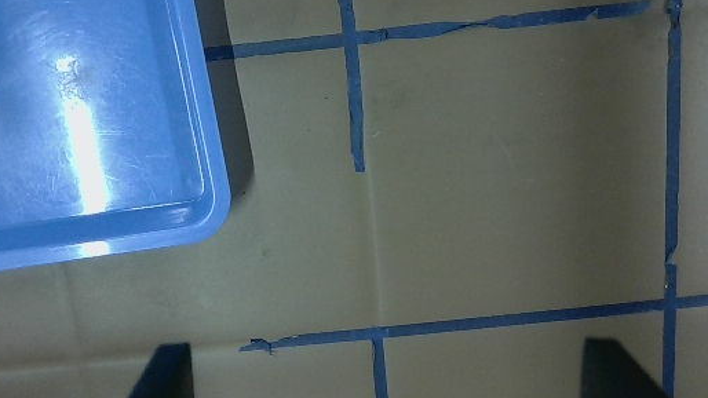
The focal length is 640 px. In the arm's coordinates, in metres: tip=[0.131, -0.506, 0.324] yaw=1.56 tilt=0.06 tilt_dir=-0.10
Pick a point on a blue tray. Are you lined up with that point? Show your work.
Blue tray: pixel (55, 138)
Spot straight below the gripper: (356, 133)
Gap right in the image: about -0.227 m
Gap up in the image: about 0.000 m
Image right, in the arm's axes = (cos(yaw), sin(yaw)) = (cos(1.56), sin(1.56)) = (0.011, 1.000)
Image up, in the arm's axes = (-sin(yaw), cos(yaw)) = (-1.000, 0.011)
Move = gap right * image right + gap up * image up = -0.227 * (0.011, 1.000) + 0.000 * (-1.000, 0.011) = (-0.002, -0.227) m
Target = tip + move = (0.131, -0.506) + (-0.002, -0.227) = (0.129, -0.733) m
Length of the move = sqrt((-0.002)^2 + (-0.227)^2) = 0.227 m
Lined up (within 0.02 m)? 0.227 >= 0.02, so no
